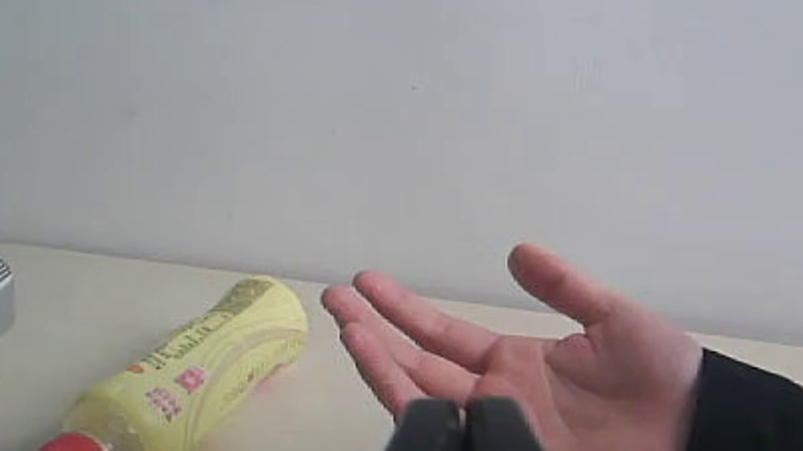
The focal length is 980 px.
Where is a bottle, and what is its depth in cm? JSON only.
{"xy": [132, 424], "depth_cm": 51.3}
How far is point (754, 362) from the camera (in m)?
0.683
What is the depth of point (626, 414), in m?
0.349
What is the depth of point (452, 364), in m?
0.378
